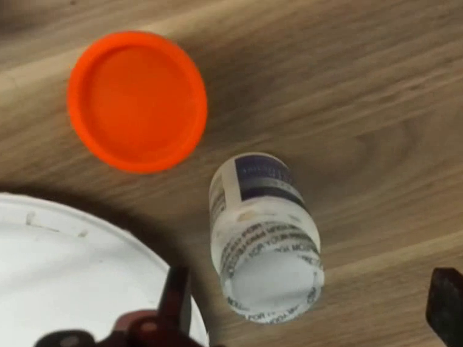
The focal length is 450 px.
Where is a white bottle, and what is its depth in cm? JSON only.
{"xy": [267, 263], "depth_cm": 16.4}
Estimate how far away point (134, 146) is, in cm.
17.1
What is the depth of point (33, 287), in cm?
26.4
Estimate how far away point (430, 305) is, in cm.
15.9
